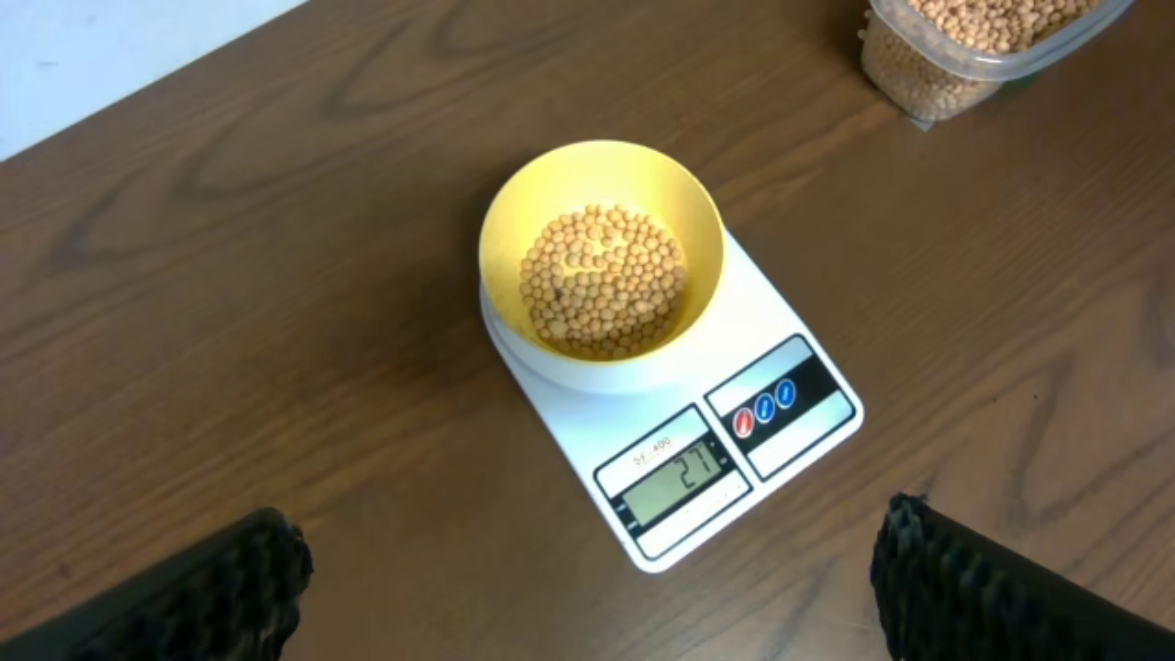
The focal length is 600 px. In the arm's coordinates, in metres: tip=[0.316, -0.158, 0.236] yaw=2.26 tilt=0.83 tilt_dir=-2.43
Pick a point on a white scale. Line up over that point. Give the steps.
White scale: at (683, 450)
Where the gripper would land: (599, 556)
Offset right in the picture ≈ 0.045 m
Offset up in the picture ≈ 0.053 m
Picture right, in the arm's axes = (cos(yaw), sin(yaw)) = (cos(2.26), sin(2.26)) = (-0.636, 0.772)
Picture up, in the arm's axes = (-sin(yaw), cos(yaw)) = (-0.772, -0.636)
Move = offset right · picture right + offset up · picture up = 0.045 · (-0.636, 0.772) + 0.053 · (-0.772, -0.636) = (-0.070, 0.001) m
Target = tip + move = (0.316, -0.158) + (-0.070, 0.001) = (0.246, -0.157) m
Length of the move = √((-0.070)² + 0.001²) = 0.070 m
Already lined up (within 0.02 m)? 0.070 ≥ 0.02, so no
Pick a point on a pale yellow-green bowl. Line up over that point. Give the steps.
Pale yellow-green bowl: at (601, 171)
Where the gripper would land: (599, 556)
Offset right in the picture ≈ 0.001 m
Offset up in the picture ≈ 0.193 m
Picture right, in the arm's axes = (cos(yaw), sin(yaw)) = (cos(2.26), sin(2.26)) = (-0.636, 0.772)
Picture up, in the arm's axes = (-sin(yaw), cos(yaw)) = (-0.772, -0.636)
Move = offset right · picture right + offset up · picture up = 0.001 · (-0.636, 0.772) + 0.193 · (-0.772, -0.636) = (-0.150, -0.122) m
Target = tip + move = (0.316, -0.158) + (-0.150, -0.122) = (0.166, -0.280) m
Length of the move = √((-0.150)² + (-0.122)²) = 0.193 m
Already lined up (within 0.02 m)? 0.193 ≥ 0.02, so no
